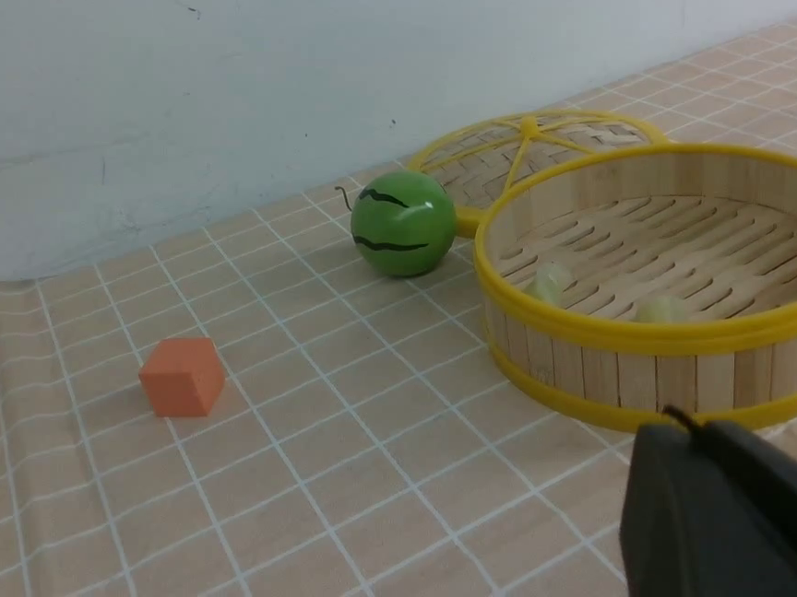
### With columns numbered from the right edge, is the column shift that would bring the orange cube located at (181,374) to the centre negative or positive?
negative

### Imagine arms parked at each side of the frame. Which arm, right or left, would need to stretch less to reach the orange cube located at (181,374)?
left

